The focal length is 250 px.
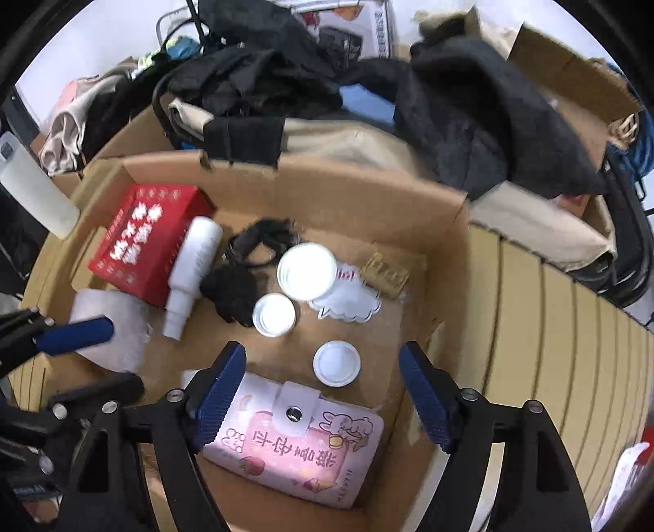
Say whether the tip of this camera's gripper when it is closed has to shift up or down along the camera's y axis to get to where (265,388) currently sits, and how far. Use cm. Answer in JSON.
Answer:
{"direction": "down", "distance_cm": 3.0}

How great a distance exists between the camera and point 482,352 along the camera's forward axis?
0.159 metres

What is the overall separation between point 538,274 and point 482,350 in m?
0.107

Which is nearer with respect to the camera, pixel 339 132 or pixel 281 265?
pixel 281 265

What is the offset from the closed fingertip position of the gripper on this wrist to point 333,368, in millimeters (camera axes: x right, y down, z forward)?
(6, 22, 26)

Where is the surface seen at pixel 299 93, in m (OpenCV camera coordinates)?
(-0.034, -0.265, 0.289)

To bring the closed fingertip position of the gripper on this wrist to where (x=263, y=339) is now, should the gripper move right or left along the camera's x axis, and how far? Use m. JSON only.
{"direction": "left", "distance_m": 0.043}

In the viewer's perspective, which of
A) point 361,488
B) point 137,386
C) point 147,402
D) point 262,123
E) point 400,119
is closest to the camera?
point 137,386

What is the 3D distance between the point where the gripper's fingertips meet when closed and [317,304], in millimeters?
52

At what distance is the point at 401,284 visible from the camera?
16.8cm

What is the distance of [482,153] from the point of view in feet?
0.563

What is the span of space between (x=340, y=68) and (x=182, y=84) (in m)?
0.321

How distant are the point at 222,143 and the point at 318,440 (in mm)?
370

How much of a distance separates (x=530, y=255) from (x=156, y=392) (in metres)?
0.364

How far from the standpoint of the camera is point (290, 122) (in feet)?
0.815

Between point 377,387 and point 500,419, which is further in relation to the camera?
point 377,387

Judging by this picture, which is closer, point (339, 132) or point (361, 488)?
point (361, 488)

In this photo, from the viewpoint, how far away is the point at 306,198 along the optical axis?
0.164 metres

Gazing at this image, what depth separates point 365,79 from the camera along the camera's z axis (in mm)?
350

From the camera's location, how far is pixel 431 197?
132mm

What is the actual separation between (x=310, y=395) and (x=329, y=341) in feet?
0.139

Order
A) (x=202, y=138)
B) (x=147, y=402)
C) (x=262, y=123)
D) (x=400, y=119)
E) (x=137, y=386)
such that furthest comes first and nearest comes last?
(x=202, y=138) > (x=262, y=123) > (x=400, y=119) > (x=147, y=402) > (x=137, y=386)

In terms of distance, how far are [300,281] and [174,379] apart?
12.7 cm

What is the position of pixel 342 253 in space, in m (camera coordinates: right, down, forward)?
(0.015, -0.019, 0.191)

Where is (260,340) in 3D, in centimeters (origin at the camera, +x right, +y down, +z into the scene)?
(-4.4, 4.4, 17.0)

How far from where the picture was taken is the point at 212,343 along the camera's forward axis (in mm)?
171

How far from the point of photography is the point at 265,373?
0.529 feet
